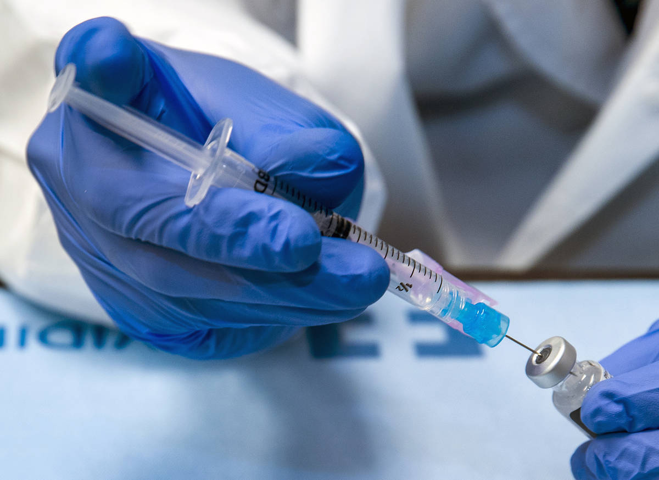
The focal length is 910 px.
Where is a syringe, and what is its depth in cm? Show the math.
Location: (246, 175)
Endpoints: (58, 79), (506, 327)
Apparent size = sqrt((506 - 58)**2 + (327 - 79)**2) = 512 px
Real size ~ 13.5 cm
Distance from the camera = focal length * real size / apparent size = 910 * 13.5 / 512 = 24.0 cm
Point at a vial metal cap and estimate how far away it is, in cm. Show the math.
Location: (551, 362)
Endpoints: (534, 381), (569, 342)
Apparent size = sqrt((569 - 534)**2 + (381 - 342)**2) = 52 px
Real size ~ 1.3 cm
Distance from the camera = focal length * real size / apparent size = 910 * 1.3 / 52 = 22.8 cm
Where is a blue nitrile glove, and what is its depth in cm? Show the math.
Location: (214, 239)
Endpoints: (56, 68), (336, 321)
Apparent size = sqrt((336 - 56)**2 + (321 - 68)**2) = 377 px
Real size ~ 9.8 cm
Distance from the camera = focal length * real size / apparent size = 910 * 9.8 / 377 = 23.7 cm
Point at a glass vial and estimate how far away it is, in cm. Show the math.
Location: (564, 377)
Endpoints: (543, 342), (595, 436)
Apparent size = sqrt((595 - 543)**2 + (436 - 342)**2) = 107 px
Real size ~ 2.8 cm
Distance from the camera = focal length * real size / apparent size = 910 * 2.8 / 107 = 23.8 cm
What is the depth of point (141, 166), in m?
0.233
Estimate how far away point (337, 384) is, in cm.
28.4
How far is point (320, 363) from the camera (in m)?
0.292
